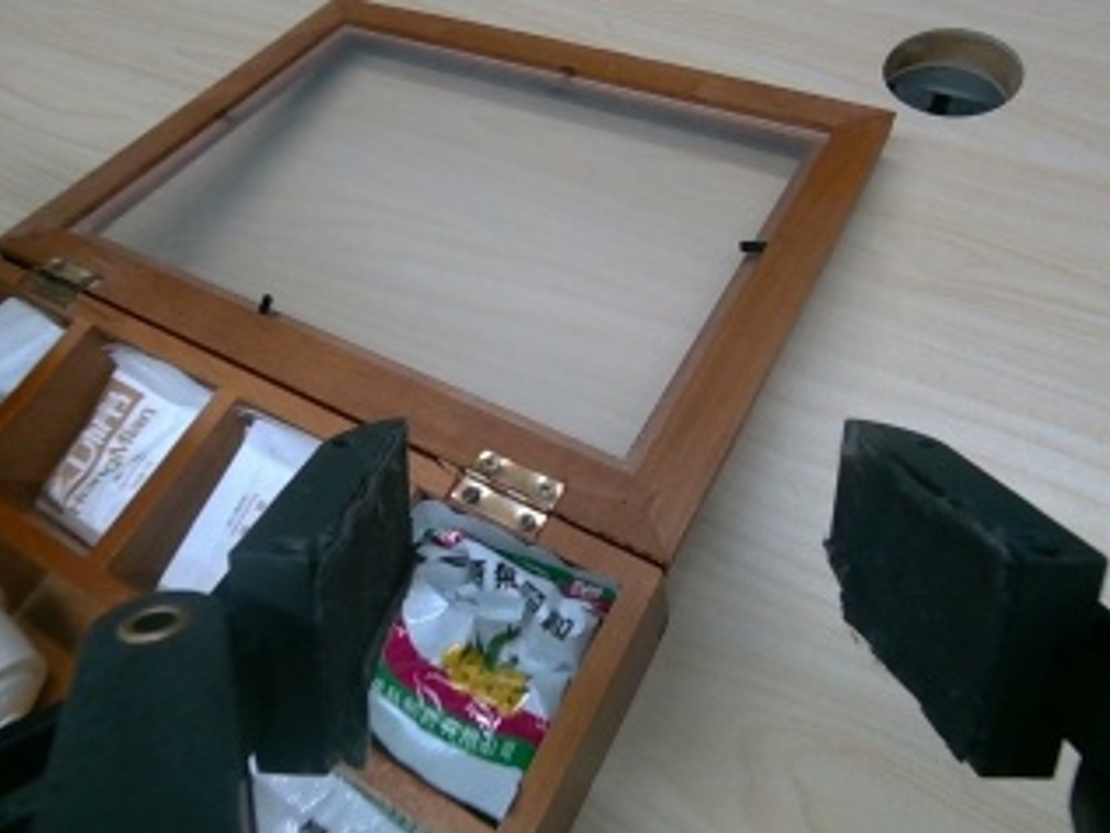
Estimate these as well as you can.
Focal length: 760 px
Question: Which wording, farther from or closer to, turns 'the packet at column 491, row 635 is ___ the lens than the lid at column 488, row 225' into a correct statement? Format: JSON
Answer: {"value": "closer to"}

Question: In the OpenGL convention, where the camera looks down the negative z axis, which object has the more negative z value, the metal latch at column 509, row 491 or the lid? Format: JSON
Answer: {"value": "the lid"}

